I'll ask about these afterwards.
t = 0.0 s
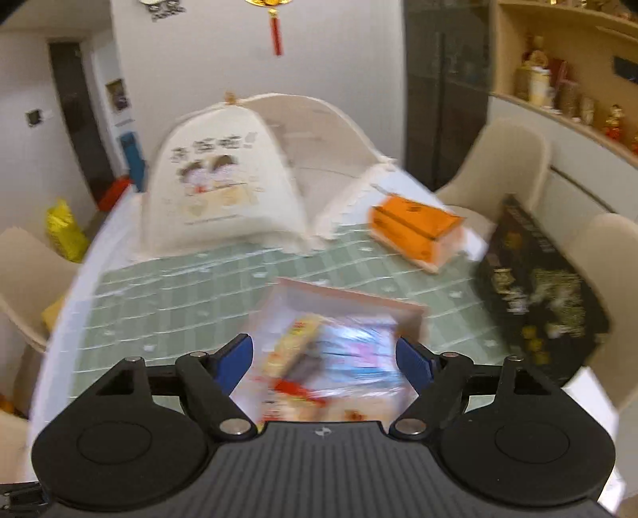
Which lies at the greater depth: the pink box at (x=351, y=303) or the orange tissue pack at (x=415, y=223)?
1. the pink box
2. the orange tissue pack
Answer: 2.
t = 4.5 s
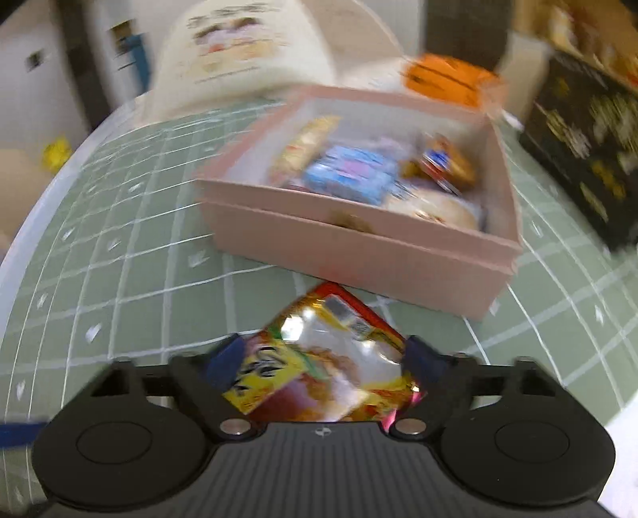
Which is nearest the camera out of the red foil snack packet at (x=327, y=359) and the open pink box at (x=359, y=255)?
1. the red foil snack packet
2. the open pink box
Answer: 1.
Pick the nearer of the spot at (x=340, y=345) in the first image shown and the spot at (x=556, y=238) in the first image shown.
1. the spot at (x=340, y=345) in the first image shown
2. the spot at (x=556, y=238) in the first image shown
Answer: 1.
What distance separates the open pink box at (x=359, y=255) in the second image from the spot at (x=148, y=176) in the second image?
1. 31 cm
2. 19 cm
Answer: 1.
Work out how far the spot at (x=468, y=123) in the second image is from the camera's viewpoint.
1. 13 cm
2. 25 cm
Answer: 2.
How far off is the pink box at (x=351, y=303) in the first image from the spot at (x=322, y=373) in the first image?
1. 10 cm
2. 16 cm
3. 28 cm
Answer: 1.
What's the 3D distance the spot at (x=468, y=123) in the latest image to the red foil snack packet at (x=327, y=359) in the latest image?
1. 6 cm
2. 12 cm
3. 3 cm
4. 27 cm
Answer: 4.
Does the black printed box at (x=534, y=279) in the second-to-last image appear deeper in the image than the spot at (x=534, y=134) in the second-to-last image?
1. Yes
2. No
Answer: 2.
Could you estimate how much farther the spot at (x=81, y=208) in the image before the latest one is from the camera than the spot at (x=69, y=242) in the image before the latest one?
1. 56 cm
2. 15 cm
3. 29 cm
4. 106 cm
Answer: 1.
